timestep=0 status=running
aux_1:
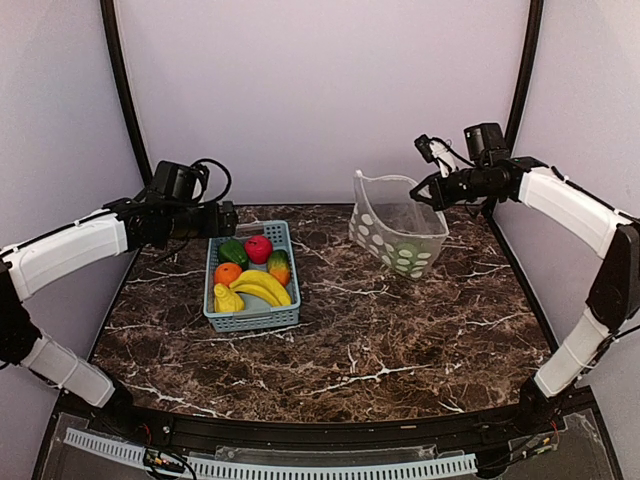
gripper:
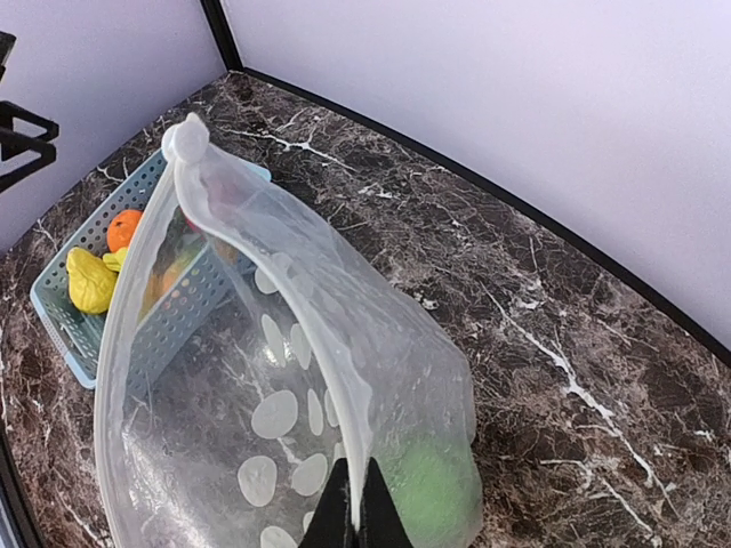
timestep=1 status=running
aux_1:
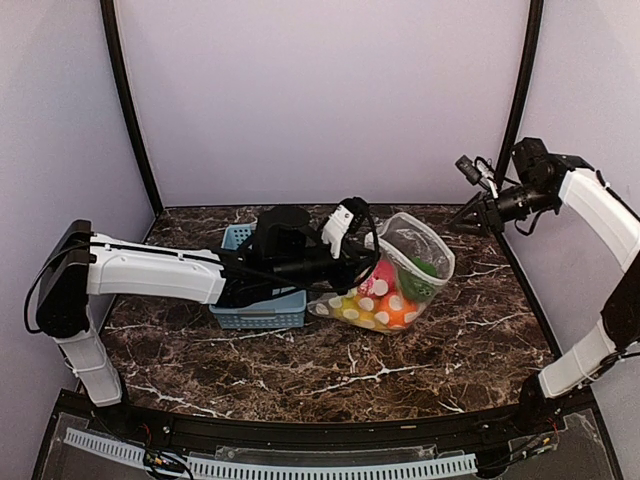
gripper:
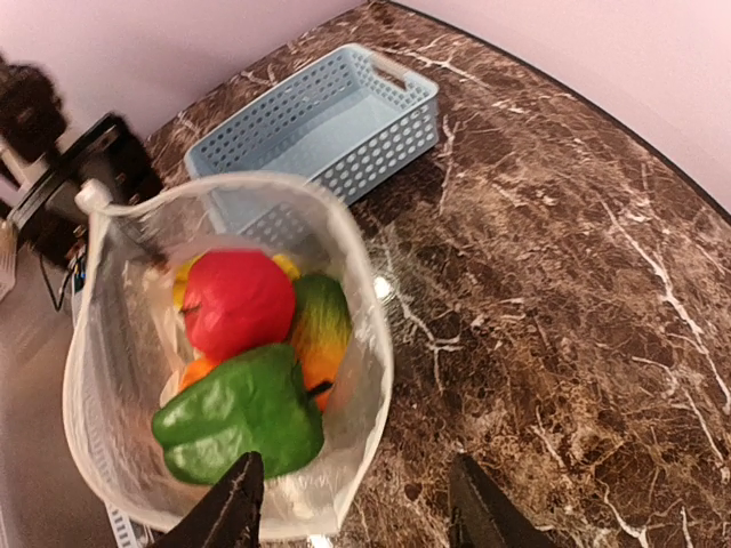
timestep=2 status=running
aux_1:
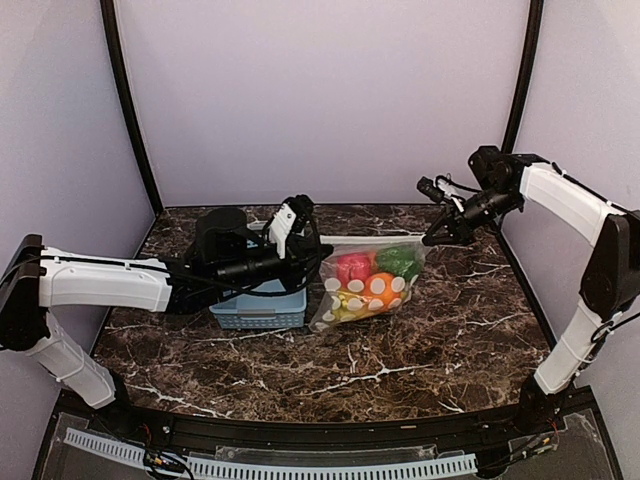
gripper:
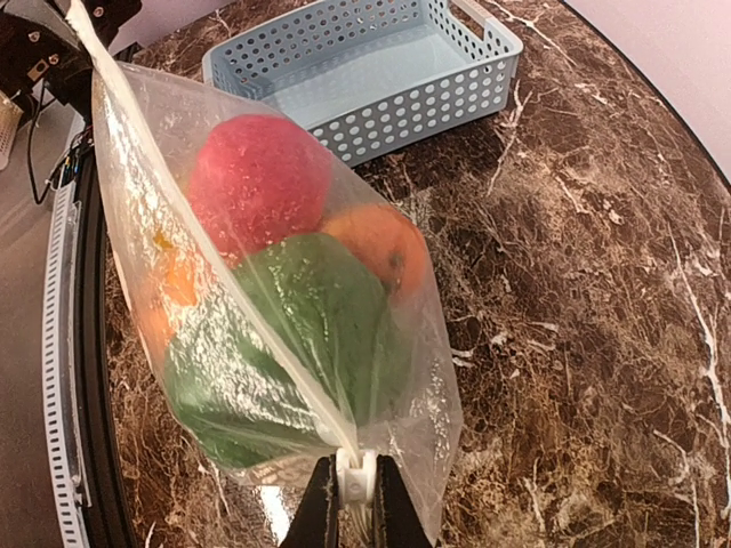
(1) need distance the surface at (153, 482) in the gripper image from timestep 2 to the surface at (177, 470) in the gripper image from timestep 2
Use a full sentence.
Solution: The Euclidean distance from the surface at (153, 482) in the gripper image from timestep 2 to the surface at (177, 470) in the gripper image from timestep 2 measures 0.03 m.
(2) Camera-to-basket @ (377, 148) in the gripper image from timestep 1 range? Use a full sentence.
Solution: The camera sees the basket @ (377, 148) in the gripper image from timestep 1 at a depth of 0.42 m.
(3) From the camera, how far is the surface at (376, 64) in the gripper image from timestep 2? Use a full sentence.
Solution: The depth of the surface at (376, 64) in the gripper image from timestep 2 is 0.43 m.
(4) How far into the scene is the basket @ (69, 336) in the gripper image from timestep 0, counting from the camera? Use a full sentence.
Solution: The distance between the lens and the basket @ (69, 336) in the gripper image from timestep 0 is 0.36 m.
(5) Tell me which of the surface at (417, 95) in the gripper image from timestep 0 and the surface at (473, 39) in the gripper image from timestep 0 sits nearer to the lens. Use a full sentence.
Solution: The nearer to the camera, of the surface at (417, 95) in the gripper image from timestep 0 and the surface at (473, 39) in the gripper image from timestep 0, is the surface at (473, 39) in the gripper image from timestep 0.
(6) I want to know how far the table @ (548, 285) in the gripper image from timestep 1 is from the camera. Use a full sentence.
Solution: The distance between the lens and the table @ (548, 285) in the gripper image from timestep 1 is 0.35 m.
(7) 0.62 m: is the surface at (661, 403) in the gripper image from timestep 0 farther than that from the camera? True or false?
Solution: false
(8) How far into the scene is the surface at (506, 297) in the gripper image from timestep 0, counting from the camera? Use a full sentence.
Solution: The z-distance from the camera to the surface at (506, 297) in the gripper image from timestep 0 is 0.39 m.
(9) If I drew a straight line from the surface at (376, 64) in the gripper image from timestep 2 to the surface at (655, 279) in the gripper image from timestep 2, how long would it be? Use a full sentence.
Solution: The straight-line distance between the surface at (376, 64) in the gripper image from timestep 2 and the surface at (655, 279) in the gripper image from timestep 2 is 0.38 m.
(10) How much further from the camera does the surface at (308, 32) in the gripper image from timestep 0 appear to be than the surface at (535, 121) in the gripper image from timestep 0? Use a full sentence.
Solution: The extra depth of the surface at (308, 32) in the gripper image from timestep 0 over the surface at (535, 121) in the gripper image from timestep 0 is 0.16 m.
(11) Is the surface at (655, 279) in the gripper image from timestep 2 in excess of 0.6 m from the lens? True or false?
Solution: false
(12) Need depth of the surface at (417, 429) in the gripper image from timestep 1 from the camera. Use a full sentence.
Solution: The surface at (417, 429) in the gripper image from timestep 1 is at a depth of 0.33 m.
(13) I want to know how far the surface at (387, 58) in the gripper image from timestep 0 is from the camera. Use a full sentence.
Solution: The distance between the camera and the surface at (387, 58) in the gripper image from timestep 0 comes out to 0.47 m.
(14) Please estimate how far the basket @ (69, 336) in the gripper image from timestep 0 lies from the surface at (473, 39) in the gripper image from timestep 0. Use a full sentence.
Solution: As the crow flies, the basket @ (69, 336) in the gripper image from timestep 0 to the surface at (473, 39) in the gripper image from timestep 0 is 0.56 m.
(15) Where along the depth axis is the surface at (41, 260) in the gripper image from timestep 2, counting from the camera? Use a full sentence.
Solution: From where the picture was taken, the surface at (41, 260) in the gripper image from timestep 2 is about 0.44 m away.
